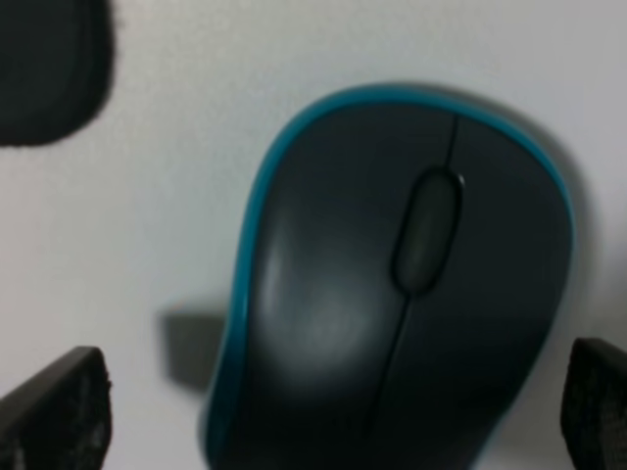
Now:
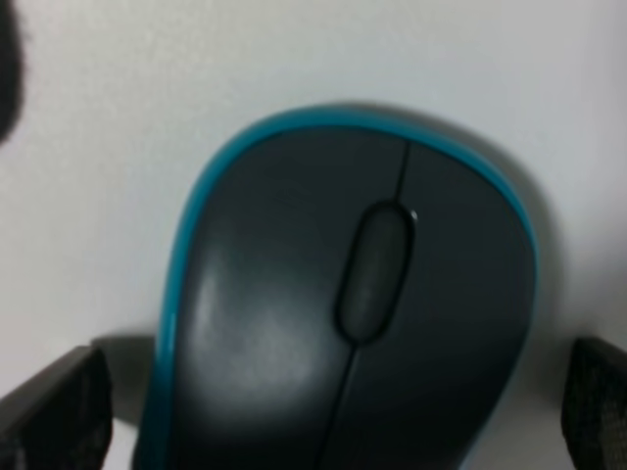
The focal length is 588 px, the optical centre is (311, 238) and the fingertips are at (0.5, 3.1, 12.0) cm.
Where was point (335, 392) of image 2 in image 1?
[389, 345]
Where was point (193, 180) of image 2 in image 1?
[259, 155]
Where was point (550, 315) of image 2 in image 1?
[577, 303]
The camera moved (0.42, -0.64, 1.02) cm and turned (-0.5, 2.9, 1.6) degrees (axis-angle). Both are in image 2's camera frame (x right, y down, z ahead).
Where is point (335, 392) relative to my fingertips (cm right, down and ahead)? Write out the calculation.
Match in image 1: (389, 345)
Lens distortion: small
Corrected for the turn = (389, 345) rotated by (0.5, -2.9, -1.6) degrees = (362, 337)
Shift in y = 337 - 392 = -55 px
Pixels from centre = 337 - 238 = 99 px
Depth = (focal length * move down - pixels from centre * move ahead) / shift = (588 * (-0.64) - 99 * 1.02) / (-55) = (-376.32 - 100.98) / (-55) = -477.3 / (-55) = 8.7 cm
Right of the camera = (x - centre x) * depth / focal length = (335 - 311) * 8.7 / 588 = 0.4 cm
Down from the camera = (y - centre y) * depth / focal length = (392 - 238) * 8.7 / 588 = 2.3 cm
From the fingertips = (right, down, depth) - fingertips = (0.4, 2.3, 8.7) - (0.5, 3.1, 12.0) = (-0.1, -0.8, -3.3) cm
Between the fingers? no
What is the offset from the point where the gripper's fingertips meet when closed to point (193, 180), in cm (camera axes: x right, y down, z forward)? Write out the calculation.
Match in image 1: (259, 155)
Lens distortion: small
Corrected for the turn = (259, 155) rotated by (0.5, -2.9, -1.6) degrees = (226, 151)
Shift in x = 226 - 193 = 33 px
Pixels from centre = 226 - 311 = -85 px
Depth = (focal length * move right - pixels from centre * move ahead) / shift = (588 * 0.42 - (-85) * 1.02) / 33 = (246.96 - (-86.7)) / 33 = 333.66 / 33 = 10.1 cm
Right of the camera = (x - centre x) * depth / focal length = (193 - 311) * 10.1 / 588 = -2.0 cm
Down from the camera = (y - centre y) * depth / focal length = (180 - 238) * 10.1 / 588 = -1.0 cm
From the fingertips = (right, down, depth) - fingertips = (-2.0, -1.0, 10.1) - (0.5, 3.1, 12.0) = (-2.5, -4.1, -1.9) cm
Between the fingers? no
